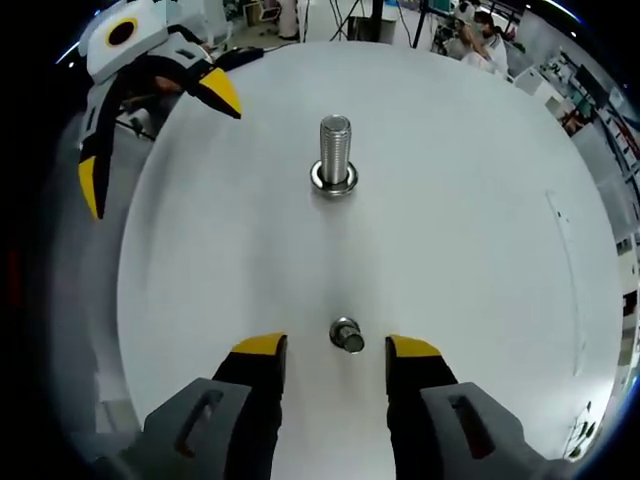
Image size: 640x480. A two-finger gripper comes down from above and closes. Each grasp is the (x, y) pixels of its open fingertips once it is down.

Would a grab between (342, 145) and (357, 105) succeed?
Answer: No

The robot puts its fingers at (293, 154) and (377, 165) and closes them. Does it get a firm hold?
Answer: Yes

